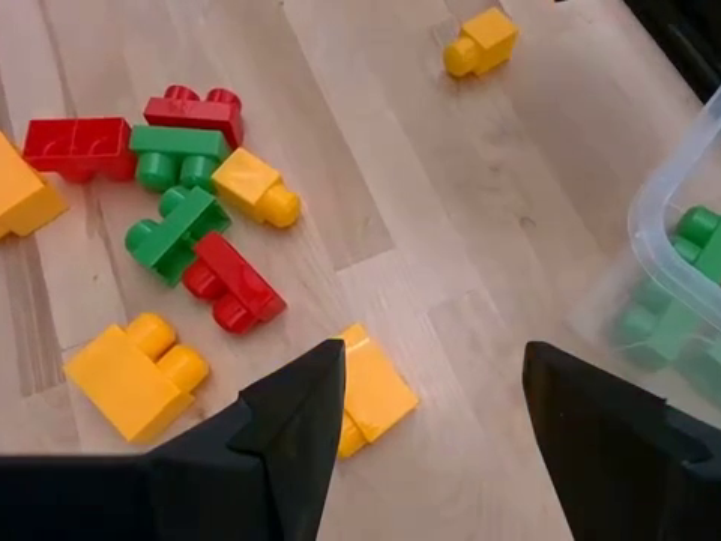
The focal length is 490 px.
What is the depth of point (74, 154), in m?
0.328
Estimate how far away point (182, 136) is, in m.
0.342
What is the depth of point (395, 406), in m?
0.294
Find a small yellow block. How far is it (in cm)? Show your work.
Position in the image: (250, 187)
Edge pixels: (220, 166), (297, 216)
Apparent size = sqrt((297 - 220)^2 + (216 - 166)^2) = 92 px
Actual size ≈ 6.3 cm
Depth = focal length * actual size / apparent size = 490 * 6.3 / 92 = 33.6 cm
